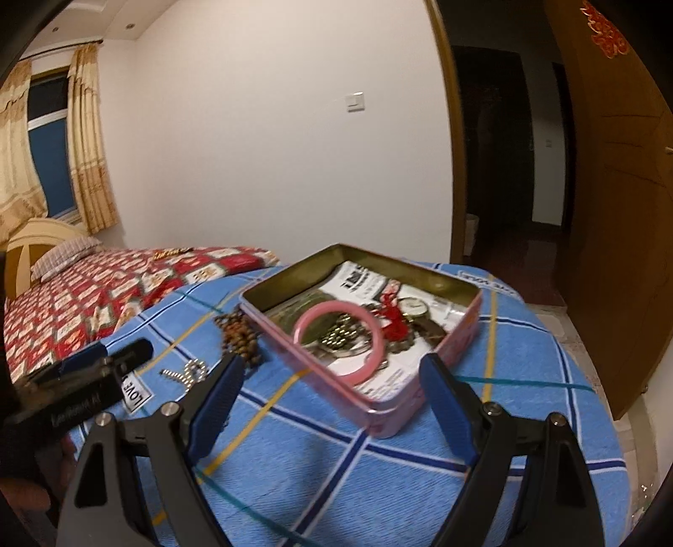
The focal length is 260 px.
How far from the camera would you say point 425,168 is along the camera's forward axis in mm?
1036

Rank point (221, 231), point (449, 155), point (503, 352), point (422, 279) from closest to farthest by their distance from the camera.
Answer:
point (503, 352) < point (422, 279) < point (449, 155) < point (221, 231)

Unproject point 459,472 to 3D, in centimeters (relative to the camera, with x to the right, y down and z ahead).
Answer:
(7.9, 11.2, 11.1)

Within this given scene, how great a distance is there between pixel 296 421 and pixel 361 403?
61mm

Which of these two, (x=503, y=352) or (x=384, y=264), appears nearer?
(x=503, y=352)

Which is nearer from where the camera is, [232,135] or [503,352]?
[503,352]

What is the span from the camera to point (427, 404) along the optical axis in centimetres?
16.4

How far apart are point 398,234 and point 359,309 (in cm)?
111.4

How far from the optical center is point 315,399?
0.188 metres

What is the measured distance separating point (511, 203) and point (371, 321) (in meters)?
2.799

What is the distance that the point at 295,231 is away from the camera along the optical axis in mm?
1460

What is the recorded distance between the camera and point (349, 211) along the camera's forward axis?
1284 mm

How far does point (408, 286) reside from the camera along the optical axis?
0.273m

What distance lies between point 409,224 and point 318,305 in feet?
3.632

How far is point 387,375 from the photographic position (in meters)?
0.195

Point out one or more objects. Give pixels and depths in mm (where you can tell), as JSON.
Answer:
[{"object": "gold chain", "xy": [192, 373]}, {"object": "wooden door", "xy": [618, 211]}, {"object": "pink tin box", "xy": [387, 415], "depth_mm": 132}, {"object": "blue checked cloth", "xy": [320, 476], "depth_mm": 129}, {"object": "open doorway", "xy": [505, 147], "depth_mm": 1838}, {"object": "pink bangle", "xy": [337, 345]}]

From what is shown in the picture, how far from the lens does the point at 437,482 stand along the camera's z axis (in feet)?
0.361

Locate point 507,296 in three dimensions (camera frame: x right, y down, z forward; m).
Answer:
(0.208, 0.011, 0.248)
